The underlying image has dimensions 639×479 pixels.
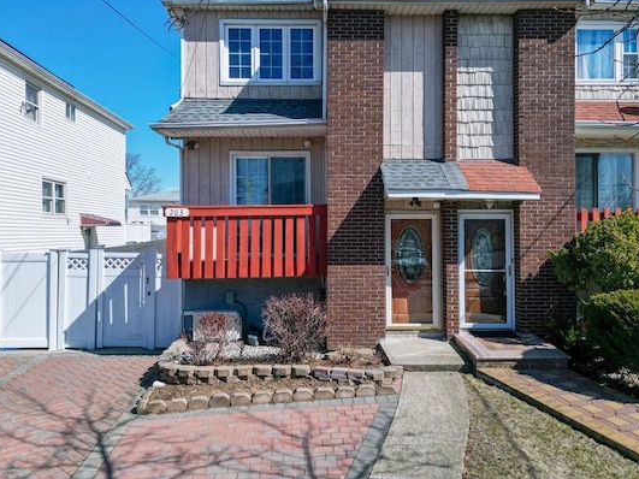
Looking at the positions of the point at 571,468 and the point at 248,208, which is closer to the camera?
the point at 571,468

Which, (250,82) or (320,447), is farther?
(250,82)

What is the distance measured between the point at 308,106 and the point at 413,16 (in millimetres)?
2513

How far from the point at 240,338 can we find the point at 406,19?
20.7 feet

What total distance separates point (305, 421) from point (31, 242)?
40.9 ft

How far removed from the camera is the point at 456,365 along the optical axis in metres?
6.18

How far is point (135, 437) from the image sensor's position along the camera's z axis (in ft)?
15.0

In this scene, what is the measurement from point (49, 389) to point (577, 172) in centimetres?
1002

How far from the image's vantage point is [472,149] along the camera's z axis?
7.49 meters

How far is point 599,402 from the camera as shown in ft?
16.6

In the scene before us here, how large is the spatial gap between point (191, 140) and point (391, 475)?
6.98 metres

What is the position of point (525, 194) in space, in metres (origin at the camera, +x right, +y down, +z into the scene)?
(3.25, -0.72, 6.76)

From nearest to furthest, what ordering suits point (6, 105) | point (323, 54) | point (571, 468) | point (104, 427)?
point (571, 468)
point (104, 427)
point (323, 54)
point (6, 105)

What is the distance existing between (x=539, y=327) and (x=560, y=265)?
1.21 meters

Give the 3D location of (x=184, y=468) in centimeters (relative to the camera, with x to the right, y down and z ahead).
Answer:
(-123, 208, 398)

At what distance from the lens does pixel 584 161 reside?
878cm

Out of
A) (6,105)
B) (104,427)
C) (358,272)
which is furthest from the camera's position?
(6,105)

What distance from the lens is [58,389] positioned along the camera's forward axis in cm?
594

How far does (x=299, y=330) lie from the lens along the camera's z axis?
21.2ft

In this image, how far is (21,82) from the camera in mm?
12618

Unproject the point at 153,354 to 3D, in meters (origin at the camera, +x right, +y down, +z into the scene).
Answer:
(-2.95, 2.03, 7.66)

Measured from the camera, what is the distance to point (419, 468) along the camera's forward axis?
3.79 m

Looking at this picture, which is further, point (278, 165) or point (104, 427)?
point (278, 165)
